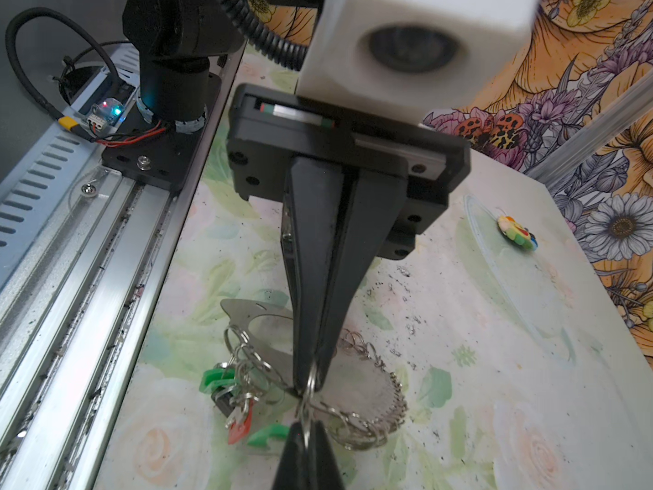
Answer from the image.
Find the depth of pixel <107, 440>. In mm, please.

Looks like 169 millimeters.

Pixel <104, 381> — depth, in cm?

It's about 18.6 centimeters away.

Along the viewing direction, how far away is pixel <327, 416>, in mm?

It's 119 millimeters away.

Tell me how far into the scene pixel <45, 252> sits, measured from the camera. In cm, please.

Maybe 20.9 centimeters.

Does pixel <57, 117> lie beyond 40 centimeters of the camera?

No.

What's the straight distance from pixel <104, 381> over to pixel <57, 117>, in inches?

Approximately 9.0 inches.

